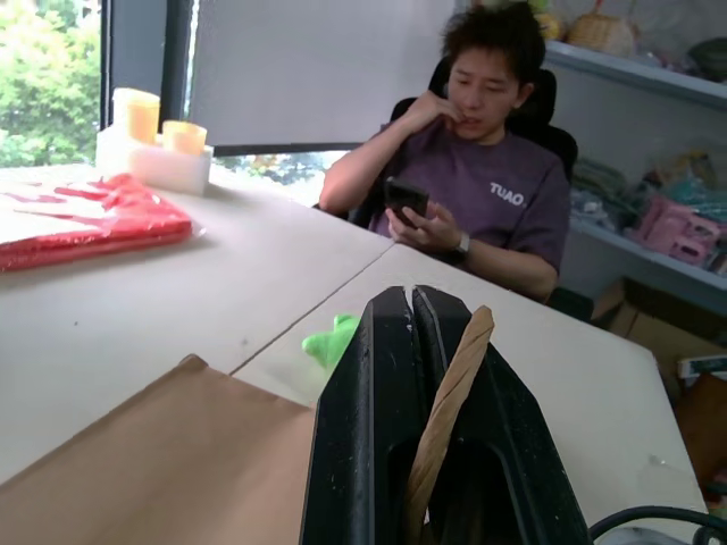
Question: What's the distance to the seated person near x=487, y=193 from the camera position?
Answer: roughly 38.6 inches

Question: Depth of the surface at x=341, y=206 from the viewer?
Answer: roughly 41.0 inches

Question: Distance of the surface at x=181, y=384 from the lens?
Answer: roughly 12.4 inches

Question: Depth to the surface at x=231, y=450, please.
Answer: roughly 10.9 inches

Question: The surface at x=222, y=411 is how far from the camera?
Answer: roughly 11.9 inches

